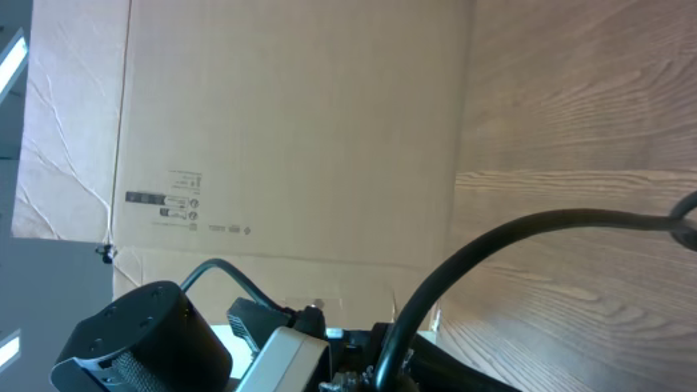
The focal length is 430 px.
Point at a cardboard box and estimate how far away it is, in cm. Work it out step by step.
Pixel: (283, 108)
Opposite edges: (25, 126), (454, 168)
Size in the image = √((454 - 25)² + (168 - 126)²) = 431 px
Actual size ≈ 82.3 cm
Depth = focal length · actual size / size in the image = 430 · 82.3 / 431 = 82.1 cm
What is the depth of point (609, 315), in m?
0.539
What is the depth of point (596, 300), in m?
0.559
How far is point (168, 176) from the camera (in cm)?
83.7
